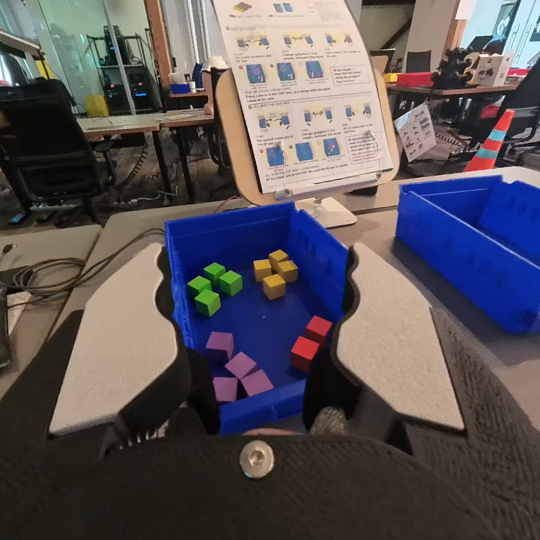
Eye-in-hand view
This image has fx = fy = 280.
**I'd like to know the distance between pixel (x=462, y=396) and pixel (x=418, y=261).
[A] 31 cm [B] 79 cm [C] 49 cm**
[C]

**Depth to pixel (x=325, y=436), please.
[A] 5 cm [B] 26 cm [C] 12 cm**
[A]

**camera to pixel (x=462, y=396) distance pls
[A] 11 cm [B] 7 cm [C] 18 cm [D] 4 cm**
[B]

